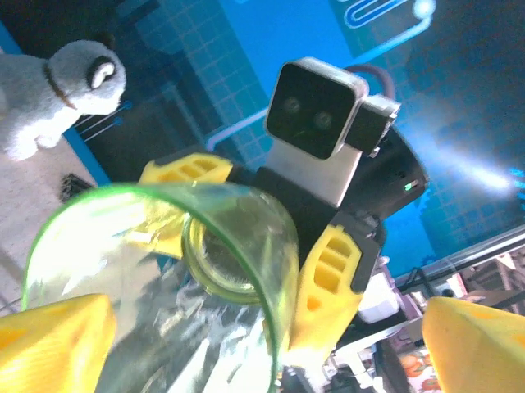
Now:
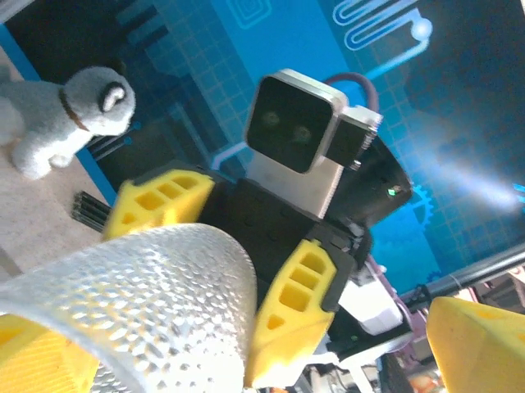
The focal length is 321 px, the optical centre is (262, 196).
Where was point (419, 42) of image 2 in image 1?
[421, 20]
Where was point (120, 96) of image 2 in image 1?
[110, 72]
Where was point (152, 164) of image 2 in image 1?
[143, 145]
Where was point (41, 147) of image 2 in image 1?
[25, 126]
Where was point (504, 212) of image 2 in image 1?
[498, 196]
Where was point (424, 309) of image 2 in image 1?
[418, 293]
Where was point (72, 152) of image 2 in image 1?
[59, 132]
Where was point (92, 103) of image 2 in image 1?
[79, 79]
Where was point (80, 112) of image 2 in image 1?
[67, 89]
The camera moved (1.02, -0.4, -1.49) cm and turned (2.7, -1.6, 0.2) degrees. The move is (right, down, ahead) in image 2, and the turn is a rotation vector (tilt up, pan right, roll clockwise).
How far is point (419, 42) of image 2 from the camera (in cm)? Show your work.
Same point in image 1: (421, 20)
Lens distortion: small
Corrected for the turn = (421, 20) rotated by (-2.7, 1.6, -0.2) degrees = (428, 36)
Shift in x = 428 − 419 = 9 px, too small to triangulate
Depth by eye ≈ 64.1 cm
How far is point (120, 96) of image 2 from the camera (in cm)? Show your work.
Same point in image 1: (110, 72)
Lens distortion: small
Corrected for the turn = (110, 72) rotated by (-2.7, 1.6, -0.2) degrees = (123, 91)
Shift in y = 91 − 96 = -5 px, too small to triangulate
Depth by eye ≈ 51.1 cm
